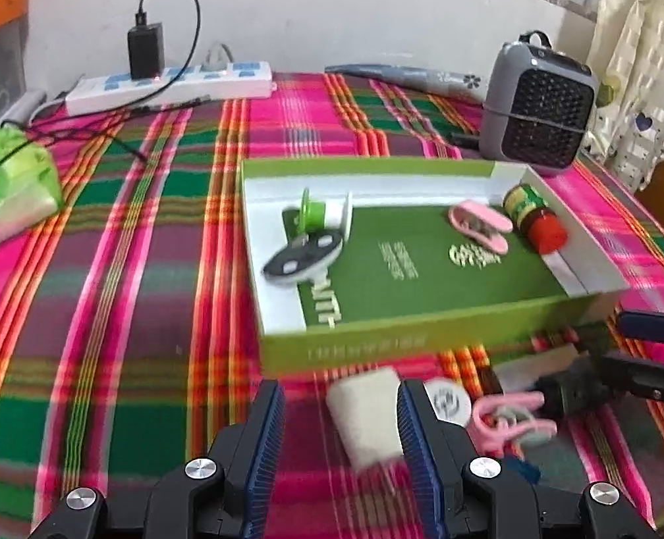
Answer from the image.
Operator: What is the true 3D distance from the white power strip located at x=174, y=93 to the red-capped bottle located at x=535, y=220 in cm? Tell me briefly.
Robot: Estimated: 39.2 centimetres.
Operator: Find the distance between the white power strip located at x=174, y=93 and the camera. (Unit: cm) Tell me briefly.
Robot: Its depth is about 40.8 centimetres.
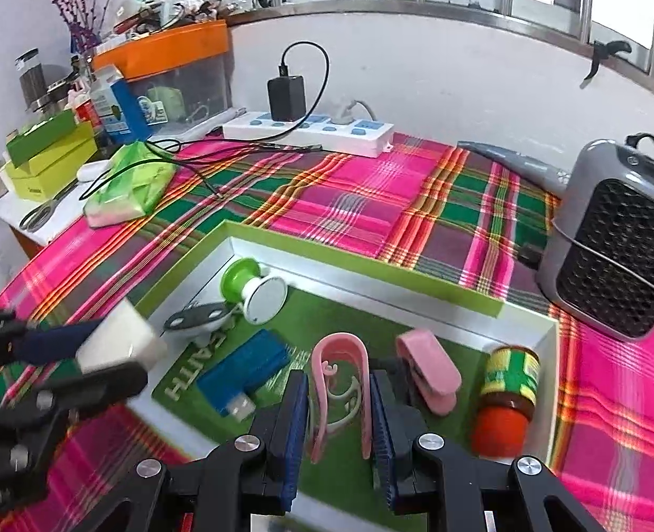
Operator: What is the true 3D distance from the spot at x=466, y=84 to the pink clip located at x=342, y=341 in cm? Tell me briefly.
Robot: Estimated: 51.9 centimetres.
Operator: Find the distance between the pink clip located at x=342, y=341 and the camera. (Unit: cm) Tell me briefly.
Robot: Its depth is about 11.9 centimetres.
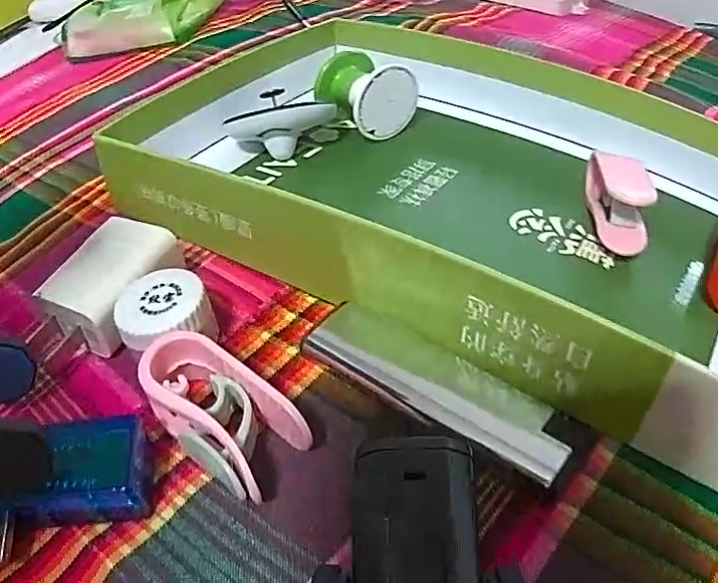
Operator: What is the true 3D distance from the USB stick located at x=94, y=461 to the spot at x=209, y=313 in cm? Tell me briefly.
Robot: Estimated: 5.3 centimetres.
Operator: Find the distance between the USB stick located at x=94, y=461 and the camera. (Unit: cm) Tell me briefly.
Robot: Its depth is about 12.9 centimetres.
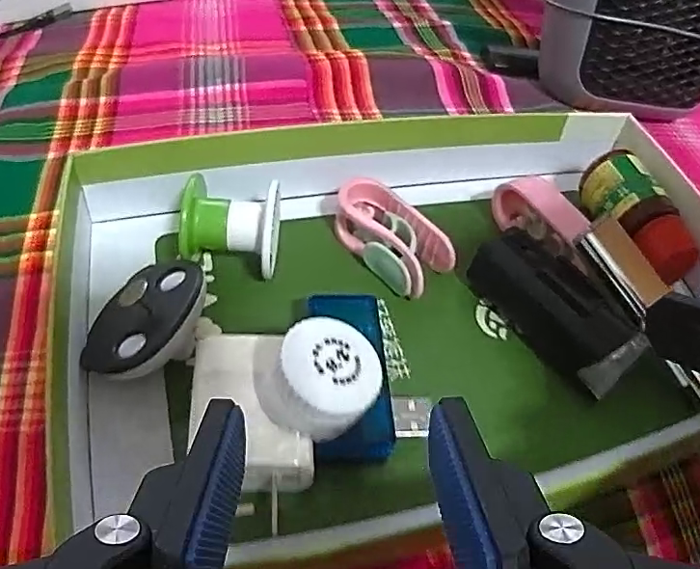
Operator: What is the true 3D distance from the dark oval remote located at x=142, y=321 to the spot at x=57, y=282 in cm? Tell me briefly.
Robot: Estimated: 2.7 centimetres.
Operator: Find the distance between the dark oval remote located at x=142, y=321 and the camera. (Unit: cm) Tell me briefly.
Robot: Its depth is about 16.4 centimetres.
